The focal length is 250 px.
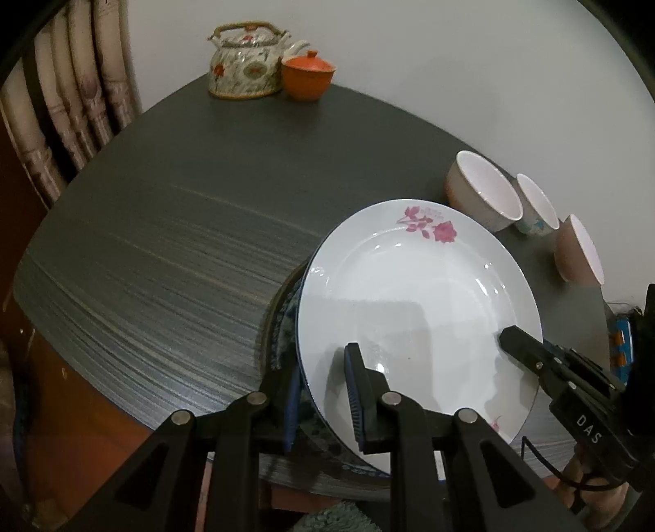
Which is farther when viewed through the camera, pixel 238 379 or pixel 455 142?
pixel 455 142

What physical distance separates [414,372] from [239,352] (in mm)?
119

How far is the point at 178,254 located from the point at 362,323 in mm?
163

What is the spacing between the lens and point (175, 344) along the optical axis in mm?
158

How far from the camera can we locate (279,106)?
0.319 meters

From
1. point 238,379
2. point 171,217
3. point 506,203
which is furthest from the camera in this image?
point 506,203

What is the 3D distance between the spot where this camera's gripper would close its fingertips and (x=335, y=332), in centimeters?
1.4

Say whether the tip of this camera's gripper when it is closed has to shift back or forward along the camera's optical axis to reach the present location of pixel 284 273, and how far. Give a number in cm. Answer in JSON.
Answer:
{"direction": "forward", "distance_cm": 7.3}

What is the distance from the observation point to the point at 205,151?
24.6 cm

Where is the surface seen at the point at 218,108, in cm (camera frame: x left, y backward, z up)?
(16.6, -29.3, 26.1)

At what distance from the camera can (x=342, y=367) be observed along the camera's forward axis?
11.5 centimetres

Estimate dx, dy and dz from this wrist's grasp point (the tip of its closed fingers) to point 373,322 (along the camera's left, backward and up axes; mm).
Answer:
(-25, -3, 12)

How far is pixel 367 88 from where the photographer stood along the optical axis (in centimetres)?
39.2

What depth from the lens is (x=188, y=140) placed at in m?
0.250

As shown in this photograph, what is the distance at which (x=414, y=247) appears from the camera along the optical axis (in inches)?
6.12

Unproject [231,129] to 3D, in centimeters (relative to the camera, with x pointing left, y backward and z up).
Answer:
(12.7, -27.2, 19.6)

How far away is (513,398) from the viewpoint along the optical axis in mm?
114

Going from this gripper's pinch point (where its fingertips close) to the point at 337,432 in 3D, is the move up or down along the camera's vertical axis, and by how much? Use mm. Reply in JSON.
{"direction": "down", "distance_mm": 30}

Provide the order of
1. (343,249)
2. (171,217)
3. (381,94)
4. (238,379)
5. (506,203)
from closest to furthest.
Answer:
1. (343,249)
2. (238,379)
3. (171,217)
4. (506,203)
5. (381,94)

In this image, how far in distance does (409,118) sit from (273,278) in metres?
0.424

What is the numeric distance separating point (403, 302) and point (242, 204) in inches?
6.75

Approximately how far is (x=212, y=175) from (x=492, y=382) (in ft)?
1.006

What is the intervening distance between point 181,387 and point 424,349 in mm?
165

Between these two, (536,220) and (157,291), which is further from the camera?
(536,220)

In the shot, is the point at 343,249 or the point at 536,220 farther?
the point at 536,220

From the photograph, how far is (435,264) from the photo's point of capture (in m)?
0.157

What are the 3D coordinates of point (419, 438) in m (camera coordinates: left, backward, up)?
(-0.025, -0.054, -0.042)
